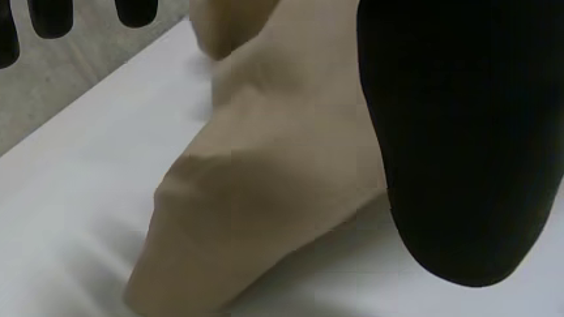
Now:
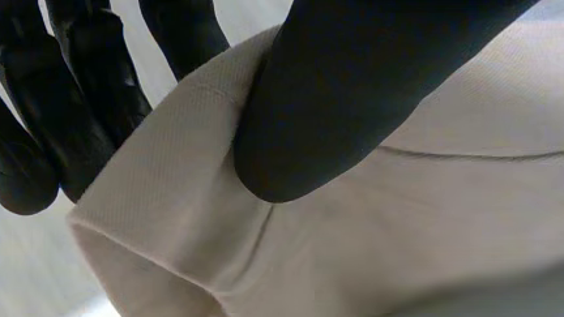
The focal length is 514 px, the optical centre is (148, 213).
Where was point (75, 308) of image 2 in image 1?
out of view
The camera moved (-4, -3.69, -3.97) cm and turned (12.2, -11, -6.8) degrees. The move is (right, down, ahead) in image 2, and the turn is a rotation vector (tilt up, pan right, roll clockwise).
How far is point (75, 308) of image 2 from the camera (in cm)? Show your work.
Match in image 1: out of view, so can't triangulate
Estimated depth ≈ 63.1 cm
